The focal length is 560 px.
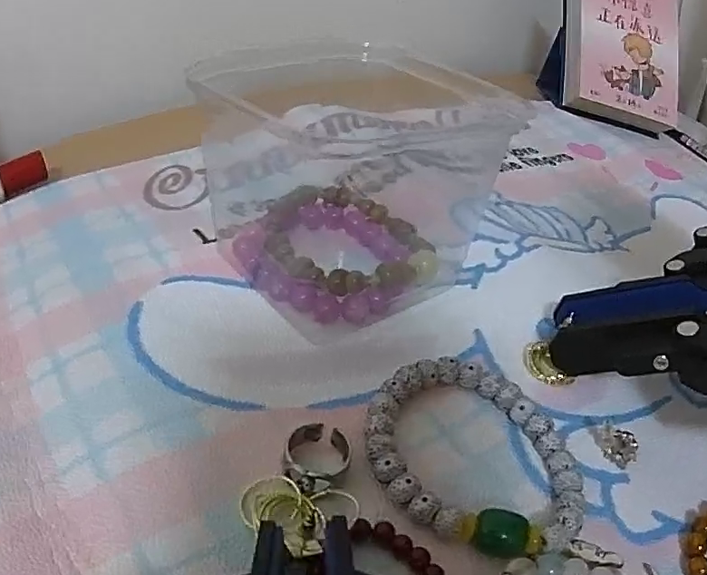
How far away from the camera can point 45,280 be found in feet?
0.639

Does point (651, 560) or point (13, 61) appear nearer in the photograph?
point (651, 560)

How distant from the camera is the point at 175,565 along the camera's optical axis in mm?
114

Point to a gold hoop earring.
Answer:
(286, 511)

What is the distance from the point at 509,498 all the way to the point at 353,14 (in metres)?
0.396

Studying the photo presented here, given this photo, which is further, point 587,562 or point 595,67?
point 595,67

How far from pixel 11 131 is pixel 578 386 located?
0.349m

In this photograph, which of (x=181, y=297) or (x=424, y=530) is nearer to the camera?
(x=424, y=530)

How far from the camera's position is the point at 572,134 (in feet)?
1.296

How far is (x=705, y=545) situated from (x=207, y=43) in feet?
1.298

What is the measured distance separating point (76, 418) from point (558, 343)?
6.06 inches

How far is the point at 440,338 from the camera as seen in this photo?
193 mm

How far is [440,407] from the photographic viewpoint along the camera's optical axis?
166mm

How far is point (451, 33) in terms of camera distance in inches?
19.08

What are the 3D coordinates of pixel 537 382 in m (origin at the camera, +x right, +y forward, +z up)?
(0.063, 0.181, -0.030)

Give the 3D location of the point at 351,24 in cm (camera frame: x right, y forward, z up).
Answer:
(0.2, 42.2, 21.8)

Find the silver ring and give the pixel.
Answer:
(318,449)

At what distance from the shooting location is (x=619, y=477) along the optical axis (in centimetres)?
15.2

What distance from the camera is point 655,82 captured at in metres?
0.416
